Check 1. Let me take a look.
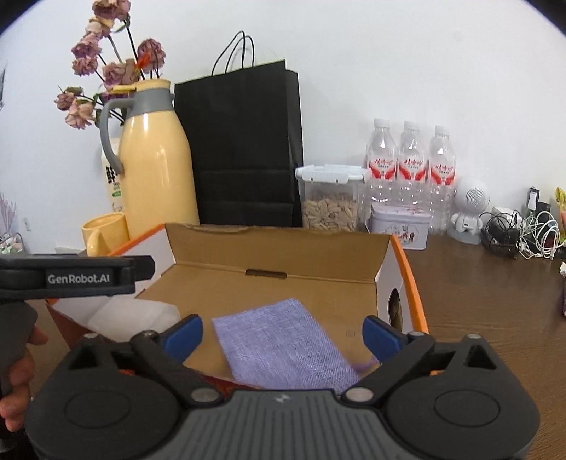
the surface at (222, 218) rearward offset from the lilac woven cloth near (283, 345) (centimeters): 29.1
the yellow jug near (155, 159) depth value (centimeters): 36.6
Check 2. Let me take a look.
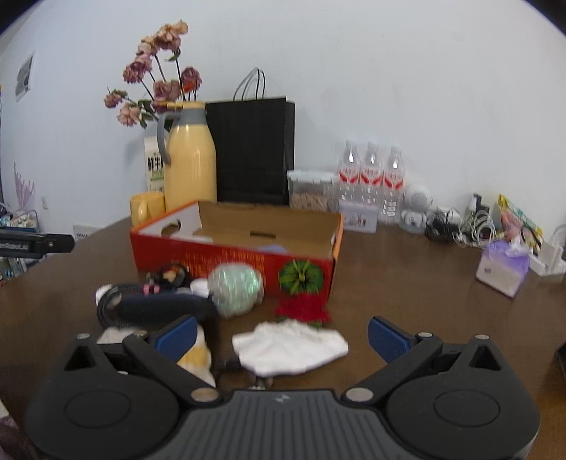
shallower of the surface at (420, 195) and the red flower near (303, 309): red flower near (303, 309)
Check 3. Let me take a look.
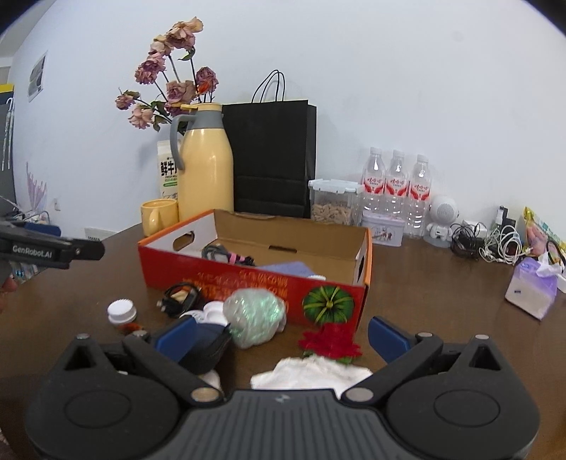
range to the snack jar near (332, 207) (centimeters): 61.0
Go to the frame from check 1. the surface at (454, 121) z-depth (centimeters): 41.8
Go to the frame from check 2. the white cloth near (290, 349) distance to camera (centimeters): 24.7
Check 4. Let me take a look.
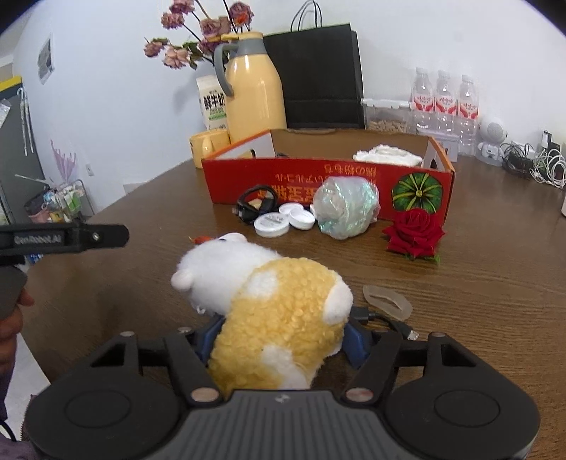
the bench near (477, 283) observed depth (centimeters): 19.3
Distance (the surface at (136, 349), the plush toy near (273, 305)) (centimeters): 5.7
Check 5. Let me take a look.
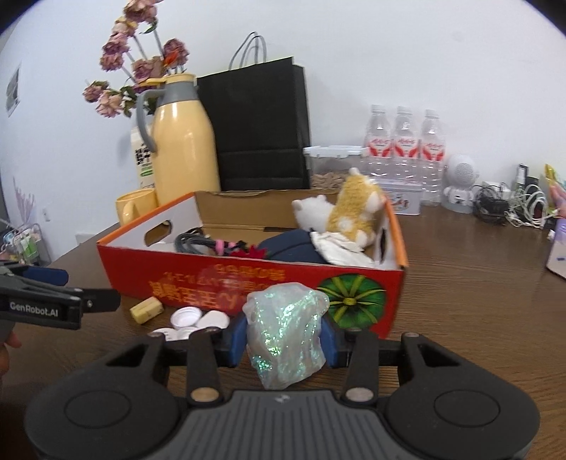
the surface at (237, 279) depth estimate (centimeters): 21.3
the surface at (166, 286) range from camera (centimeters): 24.7
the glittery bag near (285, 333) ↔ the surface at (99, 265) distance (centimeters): 40.8
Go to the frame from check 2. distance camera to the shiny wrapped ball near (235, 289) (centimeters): 29.9
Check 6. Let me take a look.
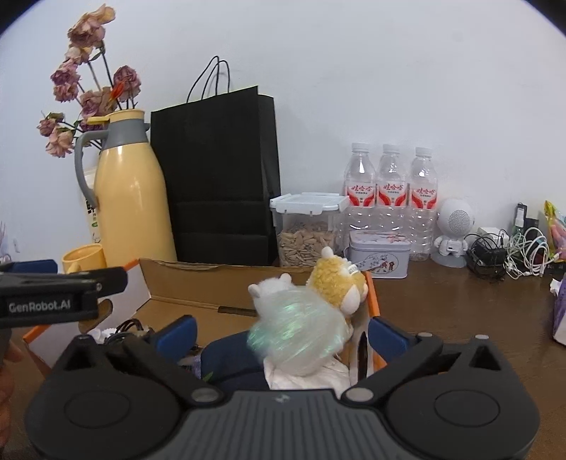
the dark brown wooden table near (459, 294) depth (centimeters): 35.7
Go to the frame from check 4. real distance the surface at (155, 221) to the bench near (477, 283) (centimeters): 42.5
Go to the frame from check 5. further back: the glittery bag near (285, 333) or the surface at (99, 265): surface at (99, 265)
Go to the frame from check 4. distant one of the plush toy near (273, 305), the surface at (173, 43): surface at (173, 43)
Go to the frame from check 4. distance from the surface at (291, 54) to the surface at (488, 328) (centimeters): 69.3
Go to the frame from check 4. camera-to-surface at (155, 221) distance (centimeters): 37.2
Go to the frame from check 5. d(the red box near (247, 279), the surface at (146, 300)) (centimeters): 13.1
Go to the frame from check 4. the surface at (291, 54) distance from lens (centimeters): 52.8
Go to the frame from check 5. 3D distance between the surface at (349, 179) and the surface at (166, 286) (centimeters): 24.9
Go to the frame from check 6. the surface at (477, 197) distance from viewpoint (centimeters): 45.8
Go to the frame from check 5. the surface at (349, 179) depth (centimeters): 31.9
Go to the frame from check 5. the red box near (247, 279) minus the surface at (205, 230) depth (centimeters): -25.4
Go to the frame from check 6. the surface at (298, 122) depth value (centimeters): 49.5
